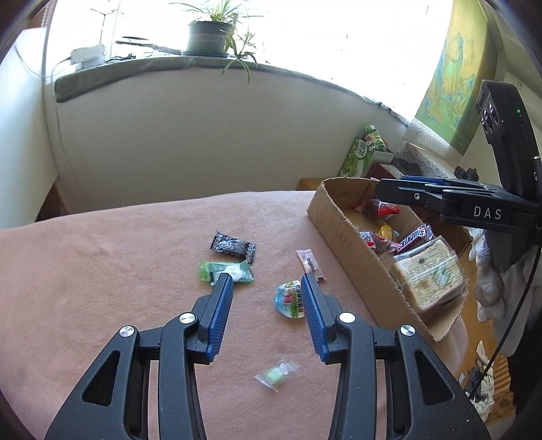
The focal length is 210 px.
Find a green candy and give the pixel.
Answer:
(225,270)

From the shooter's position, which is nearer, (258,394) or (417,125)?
(258,394)

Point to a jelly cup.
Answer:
(290, 301)

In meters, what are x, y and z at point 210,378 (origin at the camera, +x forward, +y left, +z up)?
(0.141, 0.050, -0.135)

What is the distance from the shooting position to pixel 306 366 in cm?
16.4

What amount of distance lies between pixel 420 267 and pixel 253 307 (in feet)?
0.72

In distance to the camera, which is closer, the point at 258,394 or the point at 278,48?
the point at 258,394

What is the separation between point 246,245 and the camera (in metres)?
0.25

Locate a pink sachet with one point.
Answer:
[309,264]

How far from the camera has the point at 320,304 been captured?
86mm

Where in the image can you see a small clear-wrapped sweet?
[277,373]

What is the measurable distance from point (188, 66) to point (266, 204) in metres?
0.45

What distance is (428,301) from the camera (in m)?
0.19

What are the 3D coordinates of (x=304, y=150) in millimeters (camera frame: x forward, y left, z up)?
(786, -150, 298)

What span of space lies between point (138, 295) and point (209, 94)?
548 millimetres

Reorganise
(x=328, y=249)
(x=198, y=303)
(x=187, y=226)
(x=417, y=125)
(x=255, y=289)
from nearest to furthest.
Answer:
(x=198, y=303) < (x=255, y=289) < (x=187, y=226) < (x=328, y=249) < (x=417, y=125)

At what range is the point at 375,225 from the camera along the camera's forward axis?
335 millimetres

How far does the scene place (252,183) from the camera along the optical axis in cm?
81.2

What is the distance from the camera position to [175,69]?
1.308ft

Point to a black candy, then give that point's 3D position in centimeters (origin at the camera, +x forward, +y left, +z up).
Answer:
[233, 246], at (23.9, 3.9, -2.5)

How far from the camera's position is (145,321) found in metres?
0.16

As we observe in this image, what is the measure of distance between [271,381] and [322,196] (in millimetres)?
226
